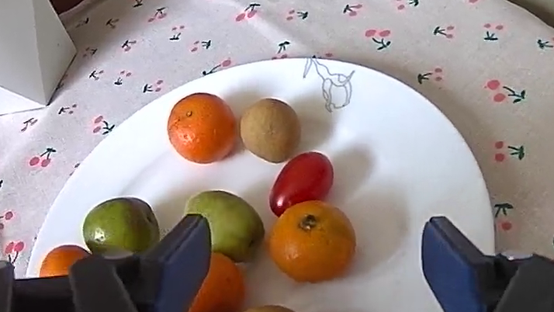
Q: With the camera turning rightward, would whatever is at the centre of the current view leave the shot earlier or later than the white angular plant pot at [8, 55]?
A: later
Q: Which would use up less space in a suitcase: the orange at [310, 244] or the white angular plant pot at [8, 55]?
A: the orange
